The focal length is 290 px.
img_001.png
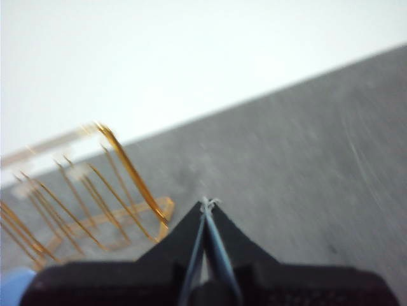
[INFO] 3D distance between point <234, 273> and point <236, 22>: 27.5 inches.
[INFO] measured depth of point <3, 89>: 29.6 inches.
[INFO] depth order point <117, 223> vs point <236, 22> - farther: Point <236, 22>.
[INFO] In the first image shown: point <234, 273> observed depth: 2.9 inches.
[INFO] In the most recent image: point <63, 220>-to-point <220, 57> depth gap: 6.2 inches.
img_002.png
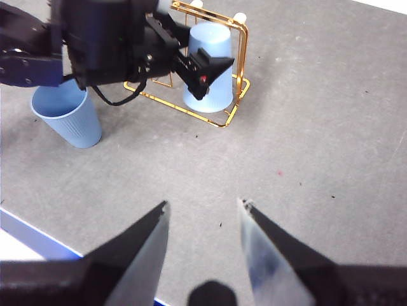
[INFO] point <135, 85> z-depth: 22.6 inches.
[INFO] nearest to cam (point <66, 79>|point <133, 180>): Point <66, 79>.
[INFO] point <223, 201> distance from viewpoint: 18.0 inches.
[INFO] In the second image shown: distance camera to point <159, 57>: 12.8 inches.
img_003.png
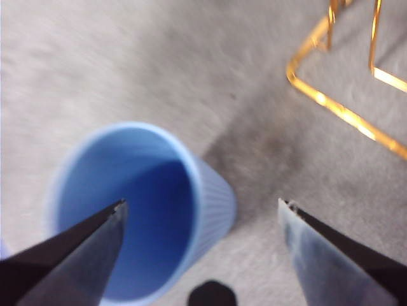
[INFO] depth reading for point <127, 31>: 11.5 inches.
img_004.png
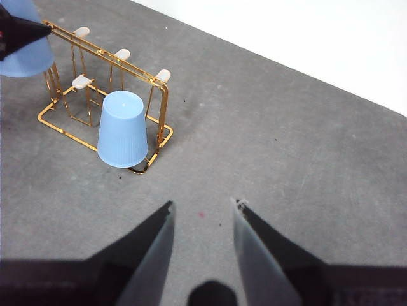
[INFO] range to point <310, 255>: 3.3 inches.
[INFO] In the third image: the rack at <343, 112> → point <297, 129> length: 1.3 inches.
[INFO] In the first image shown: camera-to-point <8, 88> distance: 29.6 inches.
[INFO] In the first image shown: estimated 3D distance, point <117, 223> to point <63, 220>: 6.8 inches.
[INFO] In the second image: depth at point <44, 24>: 10.8 inches.
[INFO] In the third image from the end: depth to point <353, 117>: 21.1 inches.
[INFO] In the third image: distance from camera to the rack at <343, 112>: 8.2 inches.
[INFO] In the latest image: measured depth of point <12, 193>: 17.5 inches.
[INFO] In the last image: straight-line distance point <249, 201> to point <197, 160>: 5.1 inches.
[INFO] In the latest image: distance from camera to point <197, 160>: 22.2 inches.
